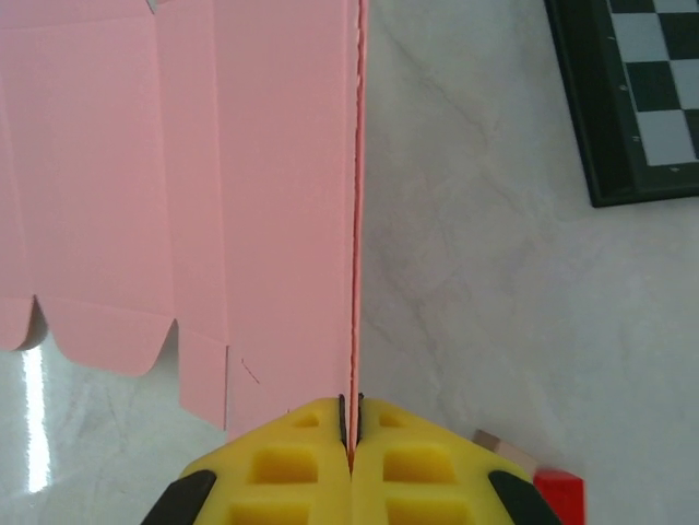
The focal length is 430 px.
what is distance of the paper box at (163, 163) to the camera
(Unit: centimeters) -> Estimated at 20.7 cm.
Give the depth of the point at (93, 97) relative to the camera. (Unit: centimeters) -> About 20.9 cm.
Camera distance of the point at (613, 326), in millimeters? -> The camera is 324 mm from the point at (613, 326).
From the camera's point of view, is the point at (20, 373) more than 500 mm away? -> No
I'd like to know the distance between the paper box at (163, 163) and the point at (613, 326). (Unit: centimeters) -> About 32.9 cm.
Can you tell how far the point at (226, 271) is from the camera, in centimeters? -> 19.4 cm from the camera.
